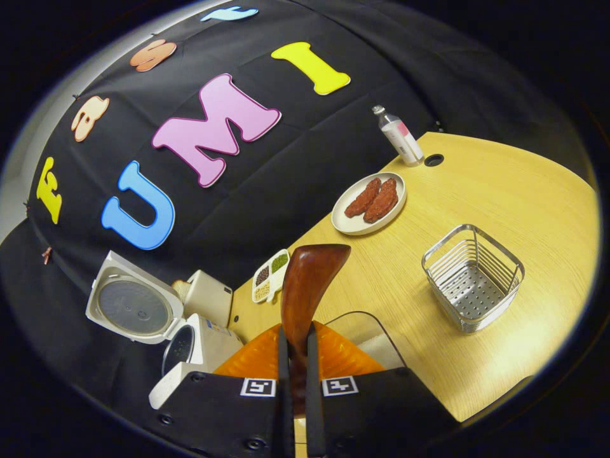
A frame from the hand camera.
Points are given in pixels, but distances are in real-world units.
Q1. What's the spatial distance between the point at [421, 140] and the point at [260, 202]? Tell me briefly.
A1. Around 57.1cm.

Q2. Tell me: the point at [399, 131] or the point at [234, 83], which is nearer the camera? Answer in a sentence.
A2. The point at [399, 131] is closer.

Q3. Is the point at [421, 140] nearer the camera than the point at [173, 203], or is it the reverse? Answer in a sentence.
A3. The closer one is the point at [421, 140].

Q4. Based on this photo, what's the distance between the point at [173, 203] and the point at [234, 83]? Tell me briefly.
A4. Around 51.1cm.

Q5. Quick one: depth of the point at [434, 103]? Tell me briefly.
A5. Around 53.8cm.

